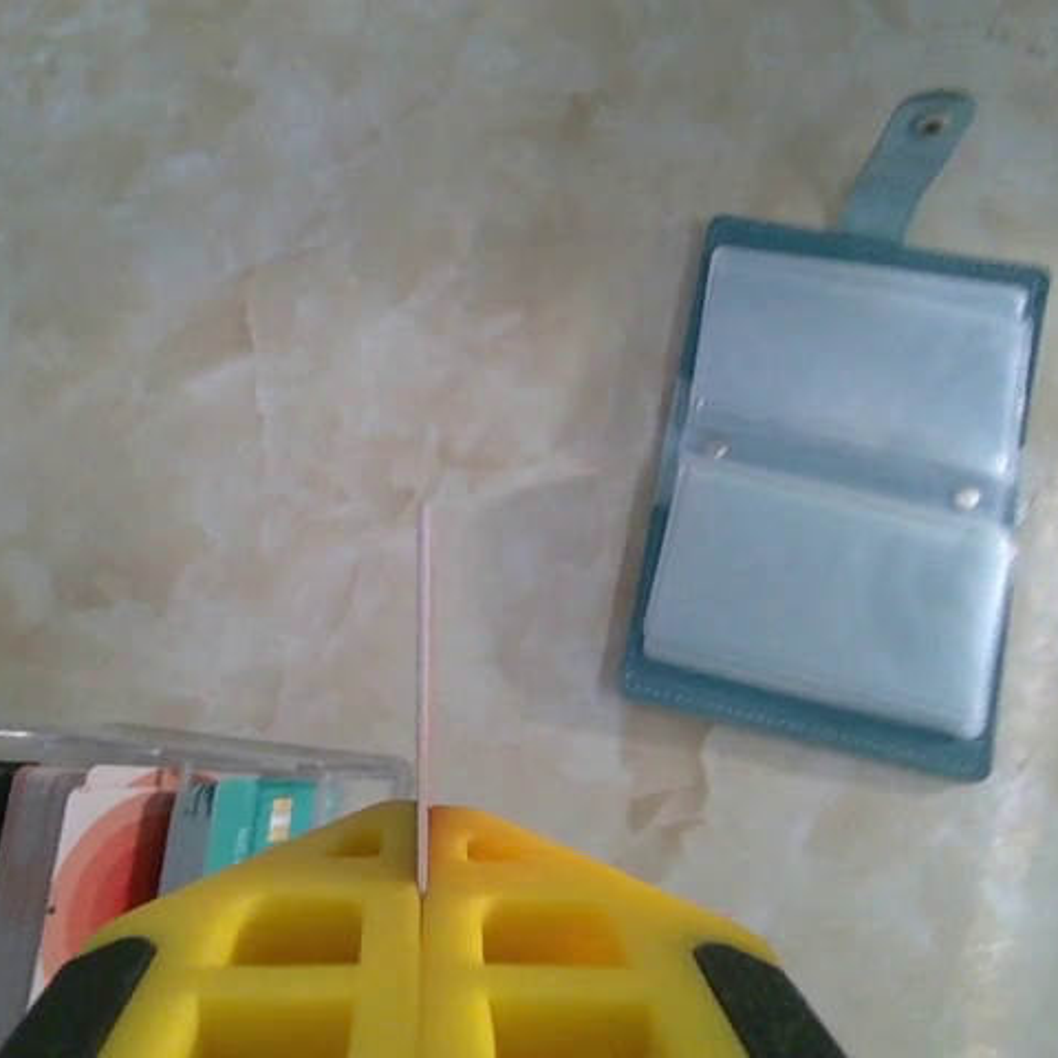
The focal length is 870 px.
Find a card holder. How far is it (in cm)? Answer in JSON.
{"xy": [832, 549], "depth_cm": 24.8}
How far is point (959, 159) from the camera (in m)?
0.284
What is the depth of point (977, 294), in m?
0.263
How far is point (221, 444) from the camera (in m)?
0.284
